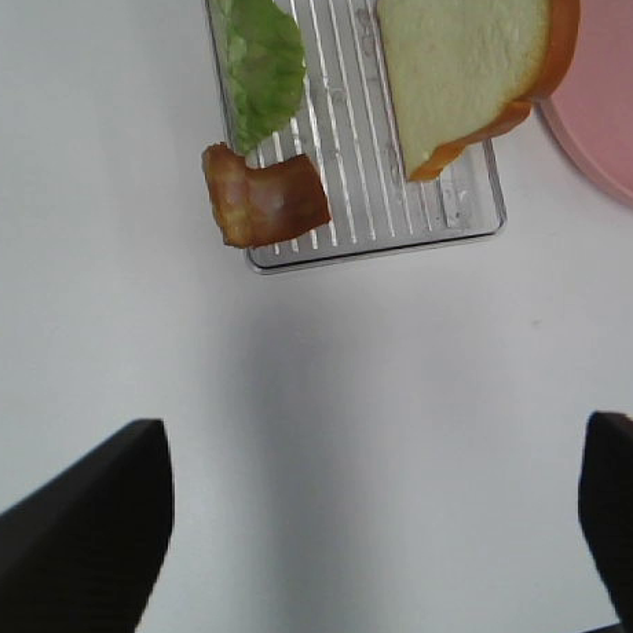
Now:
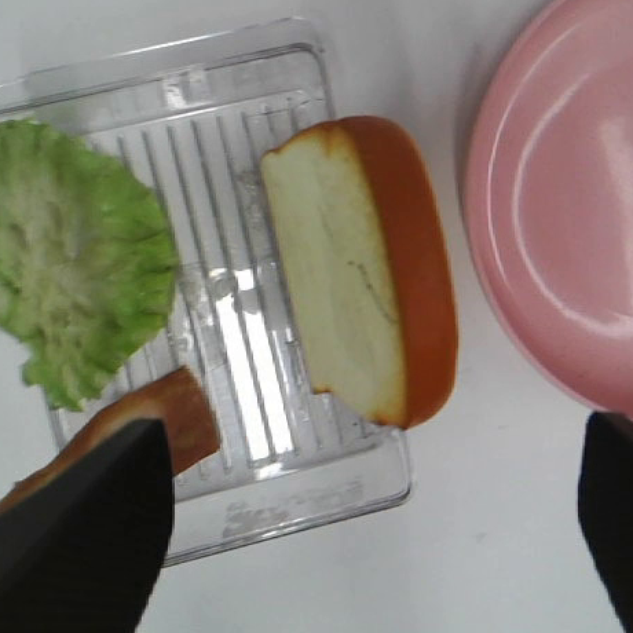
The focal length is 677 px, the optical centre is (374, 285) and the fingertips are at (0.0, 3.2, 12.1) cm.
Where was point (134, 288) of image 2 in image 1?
[273, 84]
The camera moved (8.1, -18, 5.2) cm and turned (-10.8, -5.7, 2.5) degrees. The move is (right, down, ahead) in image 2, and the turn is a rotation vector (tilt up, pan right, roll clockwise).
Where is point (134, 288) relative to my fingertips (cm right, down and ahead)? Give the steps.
Same point in image 1: (273, 84)
Lens distortion: small
With the camera's turn undone = (273, 84) rotated by (10.8, 5.7, -2.5) degrees = (324, -58)
Shift in y = -58 - 288 = -346 px
Pixels from centre = -58 - 285 = -343 px
Depth = (focal length × move down - pixels from centre × move ahead) / shift = (677 × (-18) - (-343) × 5.2) / (-346) = (-12186 - (-1783.6)) / (-346) = -10402.4 / (-346) = 30.1 cm
Right of the camera = (x - centre x) × depth / focal length = (134 - 374) × 30.1 / 677 = -10.7 cm
Down from the camera = (y - centre y) × depth / focal length = (288 - 285) × 30.1 / 677 = 0.1 cm
From the fingertips = (right, down, depth) - fingertips = (-10.7, 0.1, 30.1) - (0.0, 3.2, 12.1) = (-10.7, -3.1, 18.0) cm
Between the fingers? no
